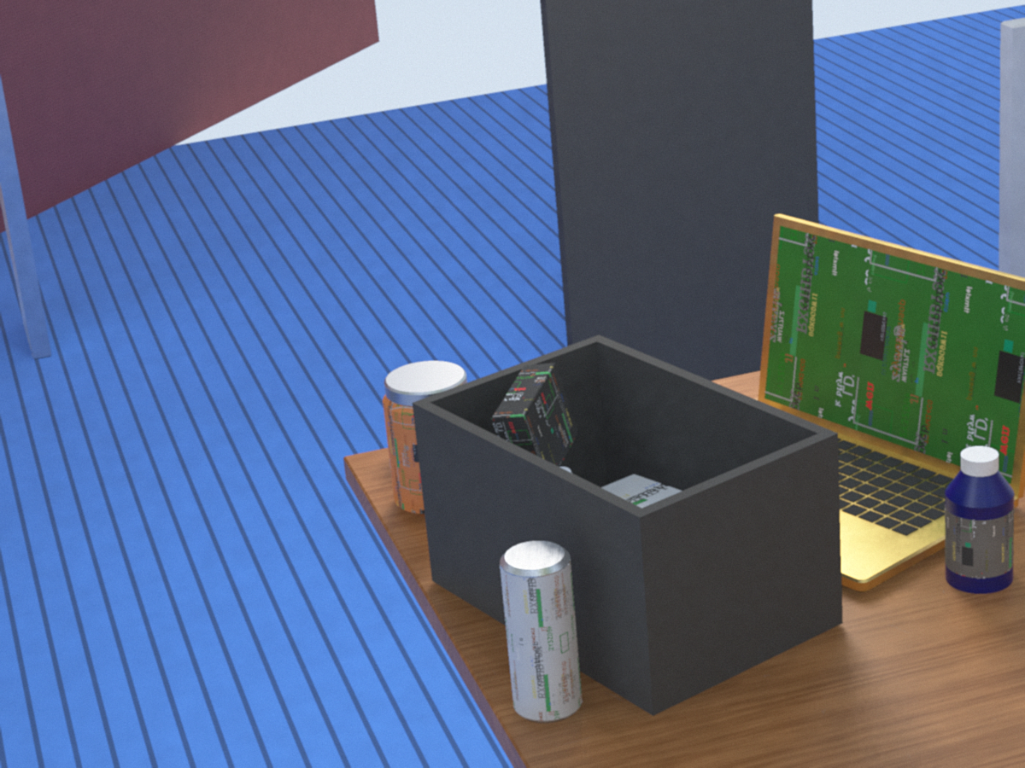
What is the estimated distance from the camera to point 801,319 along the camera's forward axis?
80.59 inches

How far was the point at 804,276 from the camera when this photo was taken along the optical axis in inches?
80.17

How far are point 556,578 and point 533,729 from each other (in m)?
0.128

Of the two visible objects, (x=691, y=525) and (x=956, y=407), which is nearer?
(x=691, y=525)

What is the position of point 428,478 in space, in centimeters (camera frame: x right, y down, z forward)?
(-7.1, 8.0, 180.4)

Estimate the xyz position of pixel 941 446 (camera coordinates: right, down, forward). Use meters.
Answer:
(0.390, 0.057, 1.940)

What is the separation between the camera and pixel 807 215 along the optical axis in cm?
417.9

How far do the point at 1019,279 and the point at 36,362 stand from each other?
3320mm

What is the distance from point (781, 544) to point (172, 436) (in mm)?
2849

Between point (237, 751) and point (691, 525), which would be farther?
point (237, 751)

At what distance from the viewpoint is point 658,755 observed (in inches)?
62.25

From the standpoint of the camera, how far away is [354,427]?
432.8 centimetres

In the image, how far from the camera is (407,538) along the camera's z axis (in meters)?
1.939

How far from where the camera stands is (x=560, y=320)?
477.1cm

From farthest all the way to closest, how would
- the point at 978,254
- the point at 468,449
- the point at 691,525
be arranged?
the point at 978,254
the point at 468,449
the point at 691,525

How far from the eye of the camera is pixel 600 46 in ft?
12.870

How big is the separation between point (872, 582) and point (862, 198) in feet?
12.102

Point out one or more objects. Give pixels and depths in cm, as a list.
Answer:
- box [537,414]: 176.3 cm
- can [541,631]: 159.8 cm
